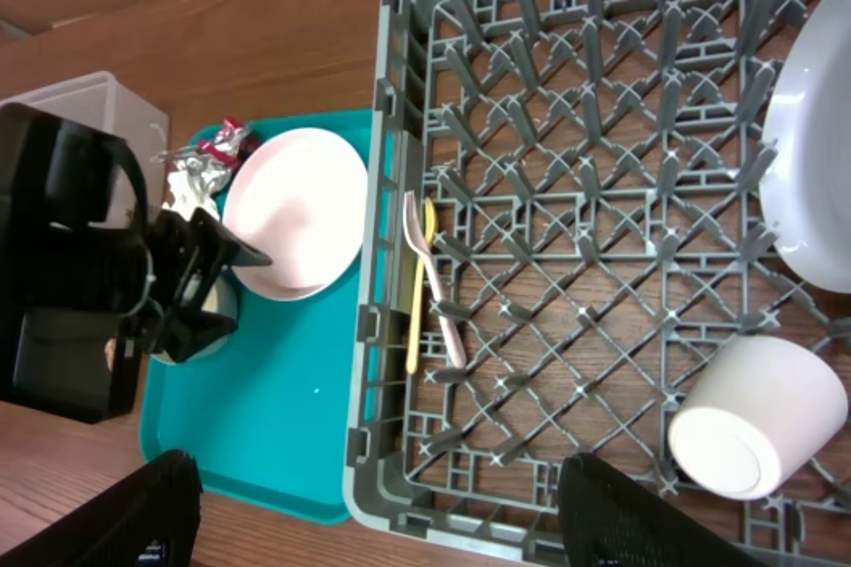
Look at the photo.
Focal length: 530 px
Query: How far do I need to slide sideways to line up with the small white cup at x=763, y=413? Answer in a sentence.
Result: Compared with the fingertips, the small white cup at x=763, y=413 sits off to the side by 208 mm to the right.
Query: How should I move, left or right, to get my gripper in line with the yellow spoon at x=431, y=208? Answer in a sentence.
Result: With the gripper as reference, the yellow spoon at x=431, y=208 sits to the right.
Query: What forward advance puts the fingertips level with the small white cup at x=763, y=413? Answer in a sentence.
Result: The remaining forward travel before the fingers are even with the small white cup at x=763, y=413 is 156 mm.
